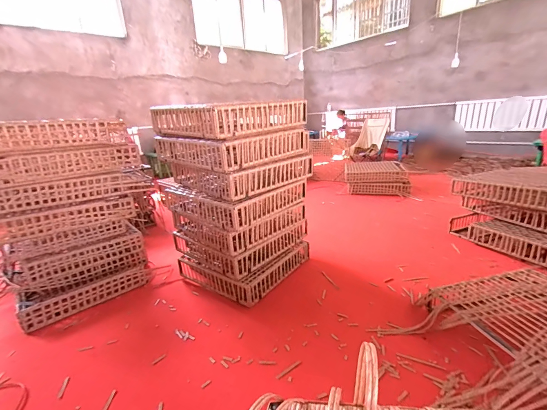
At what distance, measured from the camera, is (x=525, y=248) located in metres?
1.742

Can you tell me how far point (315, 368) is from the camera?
44.83 inches

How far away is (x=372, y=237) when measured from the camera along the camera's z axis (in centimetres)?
229.6

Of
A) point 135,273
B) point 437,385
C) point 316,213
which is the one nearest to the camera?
point 437,385

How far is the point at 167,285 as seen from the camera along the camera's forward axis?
5.765ft

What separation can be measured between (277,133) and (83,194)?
46.58 inches

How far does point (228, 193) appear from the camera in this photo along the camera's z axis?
4.257 feet

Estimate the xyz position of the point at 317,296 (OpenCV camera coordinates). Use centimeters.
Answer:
(25.1, 52.2, 157.3)

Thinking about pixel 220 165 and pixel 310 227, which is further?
pixel 310 227

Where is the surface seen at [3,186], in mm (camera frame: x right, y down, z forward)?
(-1378, -95, 1402)

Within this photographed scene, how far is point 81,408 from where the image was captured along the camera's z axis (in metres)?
1.036

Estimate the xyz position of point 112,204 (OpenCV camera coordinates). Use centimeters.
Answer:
(-99.6, -0.4, 169.9)

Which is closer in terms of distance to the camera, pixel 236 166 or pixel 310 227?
pixel 236 166

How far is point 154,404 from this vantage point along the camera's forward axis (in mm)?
1026

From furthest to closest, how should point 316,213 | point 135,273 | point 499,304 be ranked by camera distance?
point 316,213, point 135,273, point 499,304

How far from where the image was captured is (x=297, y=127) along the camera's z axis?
1.544 m

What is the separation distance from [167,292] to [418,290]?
1.476 m

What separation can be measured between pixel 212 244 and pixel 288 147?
717mm

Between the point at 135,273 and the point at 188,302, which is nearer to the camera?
the point at 188,302

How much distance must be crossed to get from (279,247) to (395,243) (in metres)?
1.040

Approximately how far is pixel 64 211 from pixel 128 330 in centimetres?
78.6

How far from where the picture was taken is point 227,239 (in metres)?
1.381

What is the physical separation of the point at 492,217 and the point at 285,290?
180.1cm
